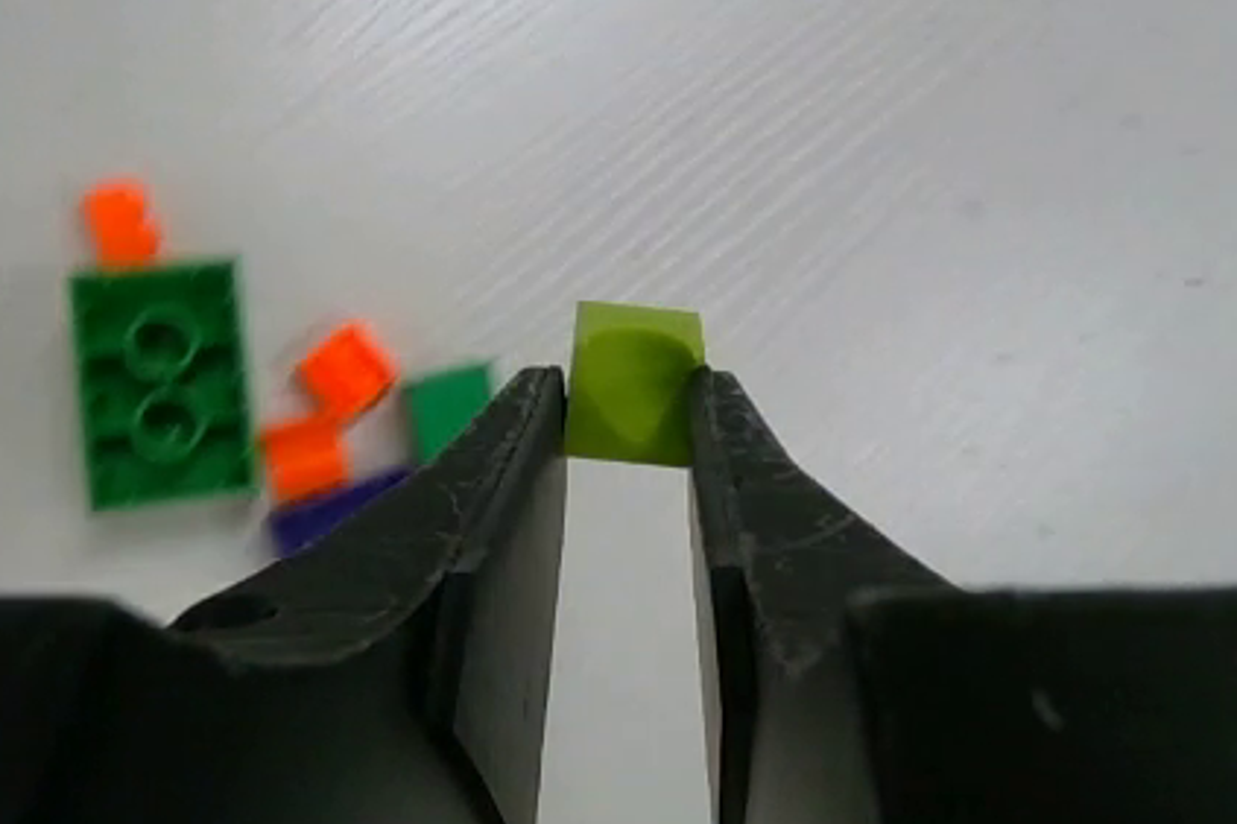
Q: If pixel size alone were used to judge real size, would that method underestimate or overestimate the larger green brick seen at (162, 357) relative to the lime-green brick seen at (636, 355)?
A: Underestimate.
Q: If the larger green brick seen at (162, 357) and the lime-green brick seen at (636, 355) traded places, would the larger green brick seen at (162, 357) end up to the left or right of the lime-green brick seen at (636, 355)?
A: Right.
